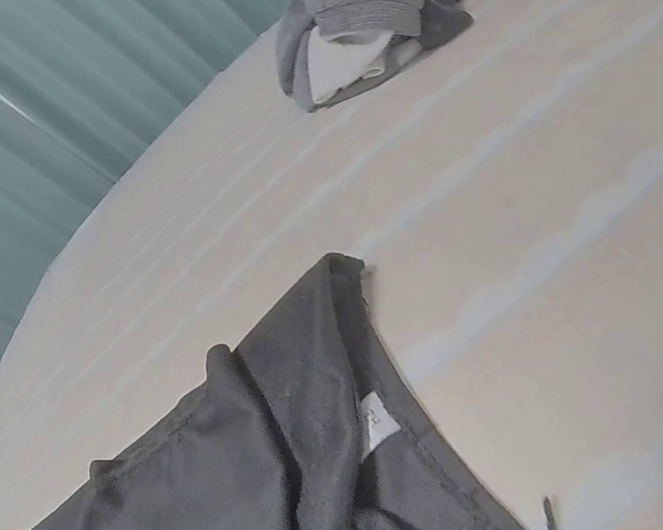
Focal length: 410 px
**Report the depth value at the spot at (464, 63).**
27.5 centimetres

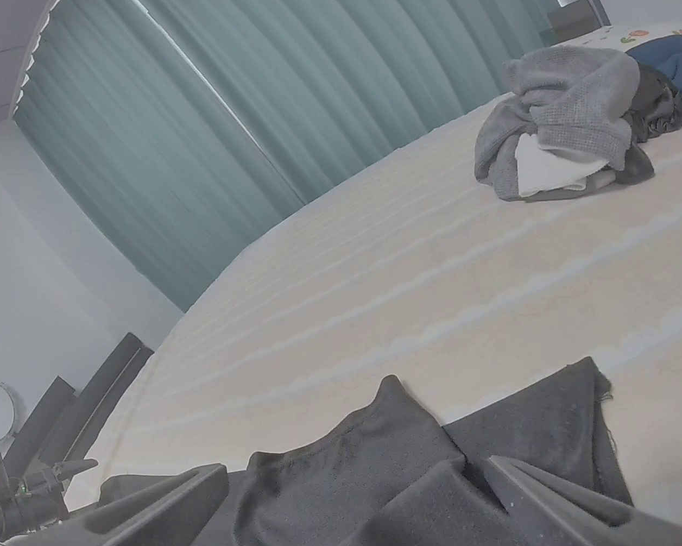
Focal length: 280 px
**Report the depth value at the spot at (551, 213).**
22.6 centimetres

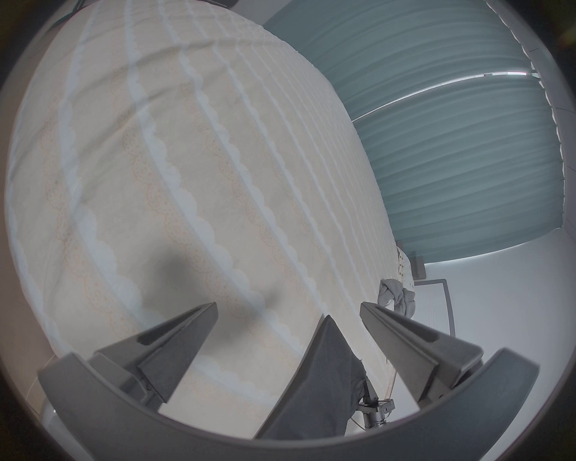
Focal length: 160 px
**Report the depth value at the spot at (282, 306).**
17.3 centimetres

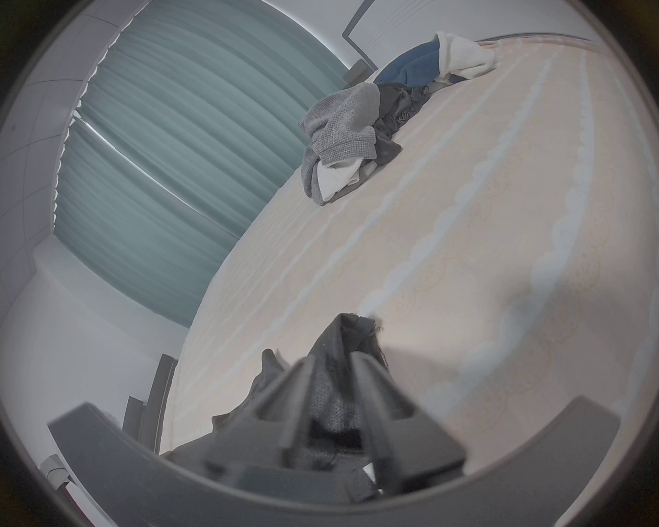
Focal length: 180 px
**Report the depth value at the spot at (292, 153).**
125.5 centimetres

